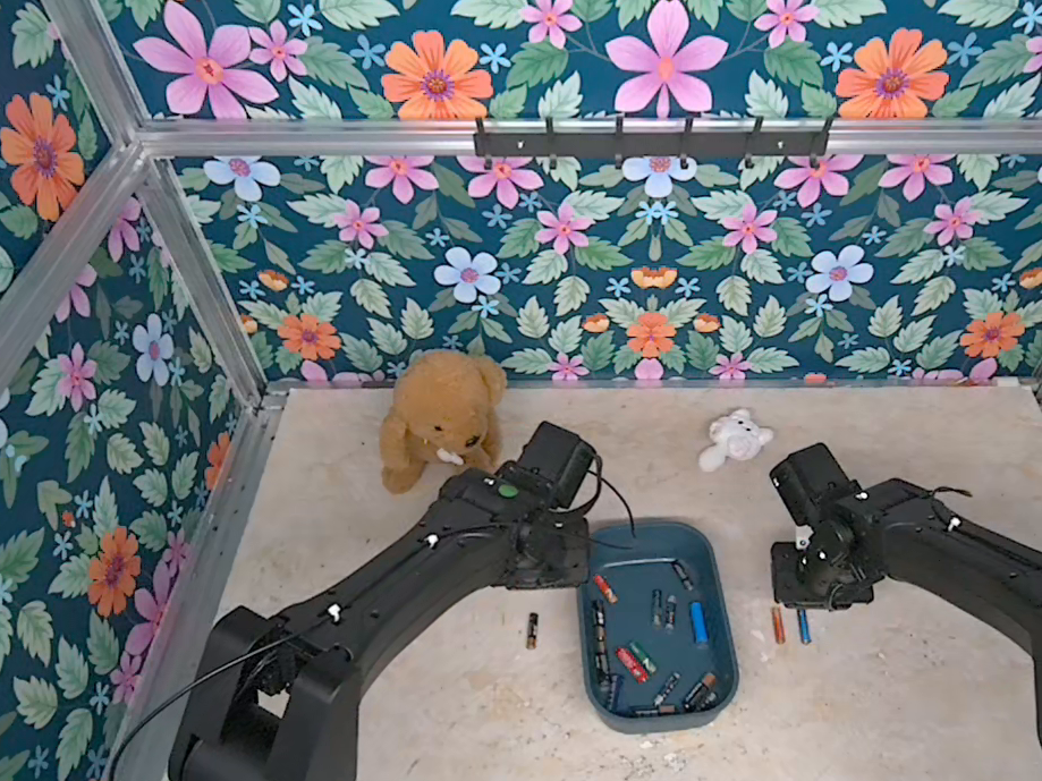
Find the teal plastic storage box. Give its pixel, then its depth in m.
(658, 611), 0.982 m
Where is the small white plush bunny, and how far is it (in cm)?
(734, 435), 112.0 cm
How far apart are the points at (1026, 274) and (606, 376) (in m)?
0.60
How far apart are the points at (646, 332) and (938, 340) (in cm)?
42.7
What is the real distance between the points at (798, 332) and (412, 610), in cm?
75.2
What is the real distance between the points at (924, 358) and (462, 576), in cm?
89.4
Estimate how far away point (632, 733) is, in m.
0.90
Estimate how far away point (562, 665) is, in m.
0.95
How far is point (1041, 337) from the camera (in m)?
1.21
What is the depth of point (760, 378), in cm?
125.3
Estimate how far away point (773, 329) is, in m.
1.20
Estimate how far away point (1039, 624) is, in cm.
50.8
